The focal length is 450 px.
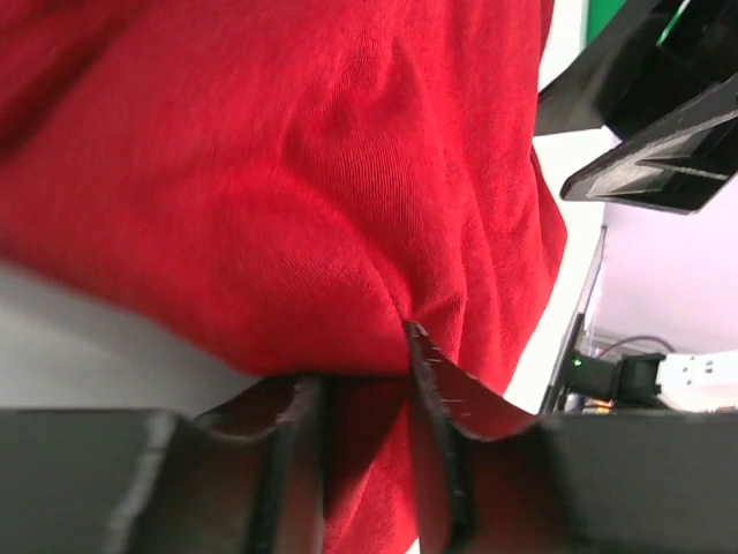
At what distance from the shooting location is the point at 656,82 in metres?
0.246

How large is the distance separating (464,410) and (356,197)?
0.063 metres

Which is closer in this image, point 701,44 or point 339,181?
point 339,181

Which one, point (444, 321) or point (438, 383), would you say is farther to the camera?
point (444, 321)

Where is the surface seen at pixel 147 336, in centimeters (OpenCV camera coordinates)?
(-5.0, 1.3, 9.8)

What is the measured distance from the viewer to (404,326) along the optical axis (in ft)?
0.429

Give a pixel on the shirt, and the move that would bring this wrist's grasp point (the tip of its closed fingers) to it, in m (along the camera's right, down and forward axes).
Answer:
(290, 173), offset (-0.019, -0.043, -0.040)

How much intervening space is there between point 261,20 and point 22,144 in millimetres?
54

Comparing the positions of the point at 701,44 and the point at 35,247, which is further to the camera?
the point at 701,44

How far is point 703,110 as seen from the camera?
184 mm

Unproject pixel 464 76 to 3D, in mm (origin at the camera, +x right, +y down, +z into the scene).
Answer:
(34, -76, 169)

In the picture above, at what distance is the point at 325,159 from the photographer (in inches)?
4.47

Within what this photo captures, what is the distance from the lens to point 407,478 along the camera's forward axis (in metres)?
0.137

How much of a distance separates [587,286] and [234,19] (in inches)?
30.55

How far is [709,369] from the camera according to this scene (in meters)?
0.578

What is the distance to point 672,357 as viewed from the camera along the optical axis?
60.6 centimetres

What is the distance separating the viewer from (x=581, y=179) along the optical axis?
206mm

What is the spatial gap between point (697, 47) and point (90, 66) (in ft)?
0.898
